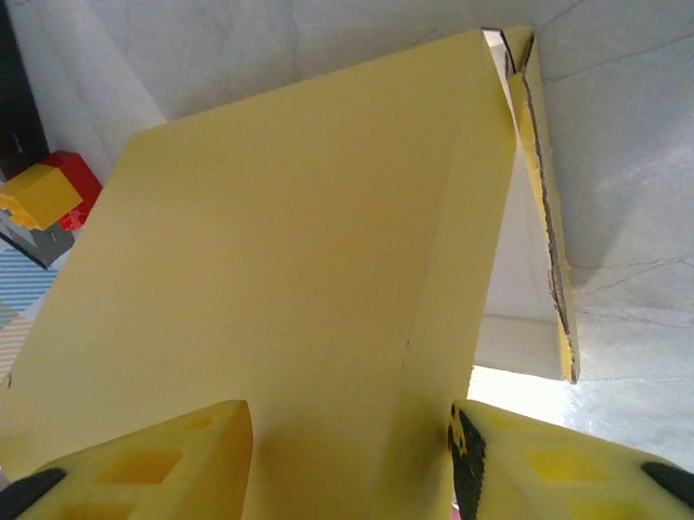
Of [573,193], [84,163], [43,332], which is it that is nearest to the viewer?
[573,193]

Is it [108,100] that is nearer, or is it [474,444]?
[474,444]

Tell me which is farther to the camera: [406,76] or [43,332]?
[43,332]

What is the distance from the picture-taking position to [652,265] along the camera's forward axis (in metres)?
0.161

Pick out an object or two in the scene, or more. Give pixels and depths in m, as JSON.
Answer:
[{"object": "box", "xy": [293, 271], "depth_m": 0.112}]

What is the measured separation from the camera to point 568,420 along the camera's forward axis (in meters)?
0.264

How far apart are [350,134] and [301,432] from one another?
0.078 m

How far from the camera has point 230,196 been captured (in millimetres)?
141

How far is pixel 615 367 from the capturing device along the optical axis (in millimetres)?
210

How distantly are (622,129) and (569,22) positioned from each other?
0.038 metres

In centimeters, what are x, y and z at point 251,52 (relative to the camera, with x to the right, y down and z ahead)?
(-3.9, -9.0, 18.3)

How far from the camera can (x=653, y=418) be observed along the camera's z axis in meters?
0.224

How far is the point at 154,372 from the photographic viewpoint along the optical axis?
0.426ft

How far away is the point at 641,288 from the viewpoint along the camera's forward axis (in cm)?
17.1

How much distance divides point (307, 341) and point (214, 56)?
0.155m

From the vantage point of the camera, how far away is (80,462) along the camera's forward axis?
0.217 ft

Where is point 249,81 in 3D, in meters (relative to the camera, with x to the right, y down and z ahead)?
(-0.042, -0.082, 0.194)

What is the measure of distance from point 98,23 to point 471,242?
0.224 m
